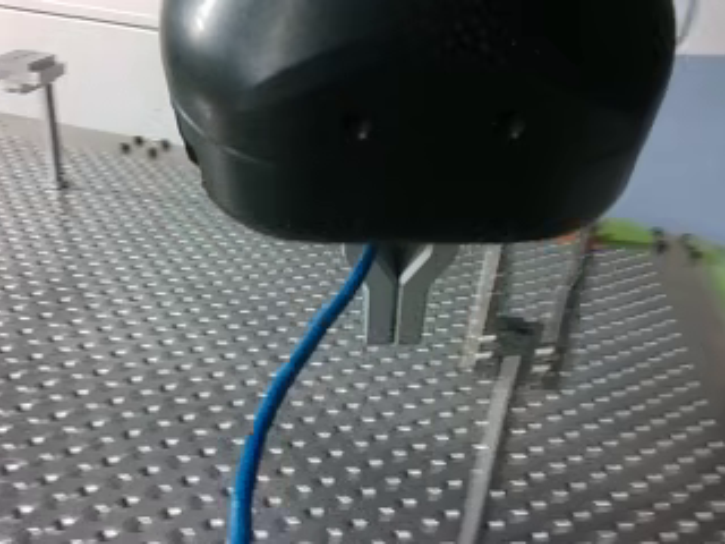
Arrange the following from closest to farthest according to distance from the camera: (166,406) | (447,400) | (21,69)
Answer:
1. (166,406)
2. (447,400)
3. (21,69)

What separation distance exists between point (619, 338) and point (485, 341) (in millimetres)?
284

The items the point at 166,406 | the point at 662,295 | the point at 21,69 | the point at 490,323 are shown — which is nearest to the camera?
the point at 490,323

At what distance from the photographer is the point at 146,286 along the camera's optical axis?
0.472 meters

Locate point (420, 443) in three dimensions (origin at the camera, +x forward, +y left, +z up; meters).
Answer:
(0.361, -0.030, -0.090)

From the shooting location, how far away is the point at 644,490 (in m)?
0.350

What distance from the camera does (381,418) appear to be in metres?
0.380

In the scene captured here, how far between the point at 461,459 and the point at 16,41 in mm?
1180

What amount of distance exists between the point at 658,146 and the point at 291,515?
27.94 inches

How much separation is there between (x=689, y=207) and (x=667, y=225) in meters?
0.049

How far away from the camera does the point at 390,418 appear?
0.378 metres

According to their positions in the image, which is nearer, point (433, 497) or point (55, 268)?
point (433, 497)

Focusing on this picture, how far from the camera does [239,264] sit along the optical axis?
20.42 inches

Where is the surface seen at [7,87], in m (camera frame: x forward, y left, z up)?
(0.520, 0.268, 0.139)

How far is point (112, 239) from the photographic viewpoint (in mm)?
530

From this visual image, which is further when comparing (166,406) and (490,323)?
(166,406)

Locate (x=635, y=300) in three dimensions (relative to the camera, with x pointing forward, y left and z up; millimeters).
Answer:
(541, -211, -22)

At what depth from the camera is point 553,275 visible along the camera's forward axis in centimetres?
56.3

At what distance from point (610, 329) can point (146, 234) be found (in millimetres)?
358

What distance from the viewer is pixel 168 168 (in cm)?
67.5

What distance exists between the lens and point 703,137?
854 mm

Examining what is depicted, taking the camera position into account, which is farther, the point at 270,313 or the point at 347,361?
the point at 270,313

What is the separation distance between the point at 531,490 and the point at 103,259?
0.337m
